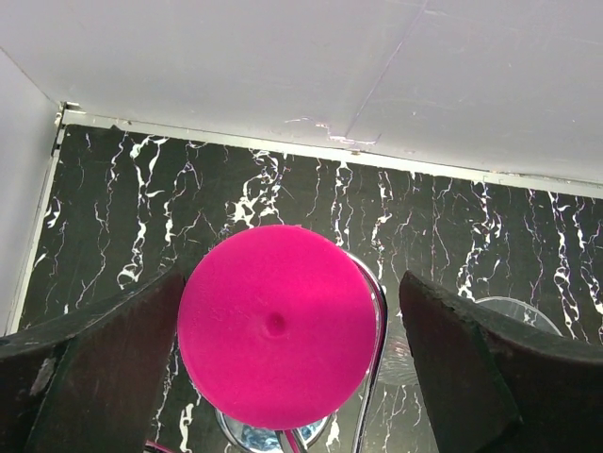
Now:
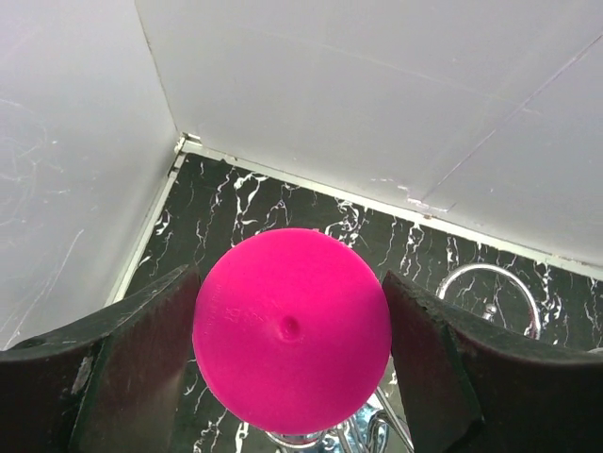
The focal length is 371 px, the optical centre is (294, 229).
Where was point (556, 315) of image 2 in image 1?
[497, 234]
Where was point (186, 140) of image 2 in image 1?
[65, 109]
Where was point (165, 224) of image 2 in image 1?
[56, 213]
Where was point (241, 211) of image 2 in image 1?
[144, 183]
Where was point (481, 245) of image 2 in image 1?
[415, 174]
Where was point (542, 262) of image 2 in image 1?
[479, 182]
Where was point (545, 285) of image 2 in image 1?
[484, 205]
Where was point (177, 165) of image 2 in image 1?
[59, 141]
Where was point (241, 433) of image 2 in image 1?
[185, 420]
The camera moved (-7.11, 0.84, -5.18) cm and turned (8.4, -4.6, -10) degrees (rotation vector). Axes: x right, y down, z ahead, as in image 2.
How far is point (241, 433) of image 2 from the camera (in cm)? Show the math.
Same point in image 1: (185, 420)
Lens distortion: small
Corrected for the turn = (185, 420) rotated by (-8.4, 4.6, 10) degrees = (170, 467)
Shift in x = 170 - 241 = -71 px
Pixels from centre = 170 - 294 = -124 px
Depth = (focal length * move right - pixels from centre * move ahead) / shift = (371 * (-7.11) - (-124) * (-5.18)) / (-71) = (-2637.81 - 642.32) / (-71) = -3280.13 / (-71) = 46.2 cm
